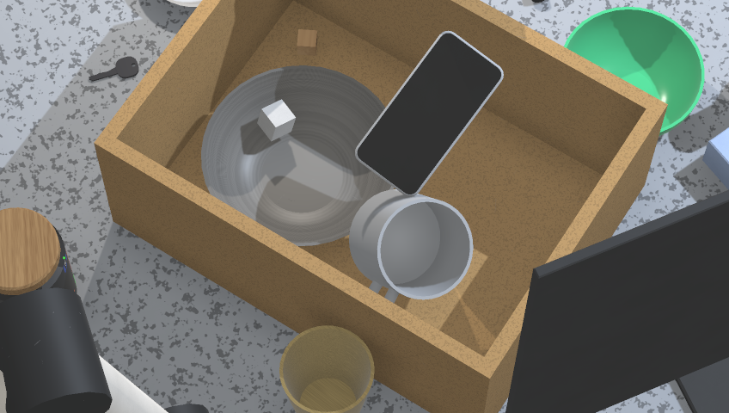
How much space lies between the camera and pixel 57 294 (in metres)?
1.54

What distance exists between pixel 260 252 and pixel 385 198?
144 millimetres

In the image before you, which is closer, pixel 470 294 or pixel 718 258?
pixel 718 258

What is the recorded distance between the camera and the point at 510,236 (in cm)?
208.6

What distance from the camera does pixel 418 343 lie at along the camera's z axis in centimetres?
188.3

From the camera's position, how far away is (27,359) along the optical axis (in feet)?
4.96

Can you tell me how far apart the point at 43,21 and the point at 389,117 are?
404 millimetres

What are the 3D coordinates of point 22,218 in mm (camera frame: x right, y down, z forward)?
(-299, 10, 1965)

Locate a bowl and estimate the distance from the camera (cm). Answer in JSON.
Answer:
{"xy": [298, 164], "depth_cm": 211.0}

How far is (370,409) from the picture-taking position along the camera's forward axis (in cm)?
202.0

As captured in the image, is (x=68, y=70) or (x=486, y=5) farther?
(x=68, y=70)

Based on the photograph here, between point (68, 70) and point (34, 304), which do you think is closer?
point (34, 304)

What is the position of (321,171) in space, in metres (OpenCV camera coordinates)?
(-0.041, -0.033, 2.108)

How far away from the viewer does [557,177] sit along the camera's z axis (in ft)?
6.92

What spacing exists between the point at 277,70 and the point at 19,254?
312 mm

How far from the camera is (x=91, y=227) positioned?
209.1 centimetres

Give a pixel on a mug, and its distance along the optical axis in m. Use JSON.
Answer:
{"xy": [410, 245], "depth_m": 2.046}

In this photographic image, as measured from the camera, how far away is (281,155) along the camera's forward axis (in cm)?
211.4

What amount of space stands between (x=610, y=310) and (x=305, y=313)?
42.2 centimetres
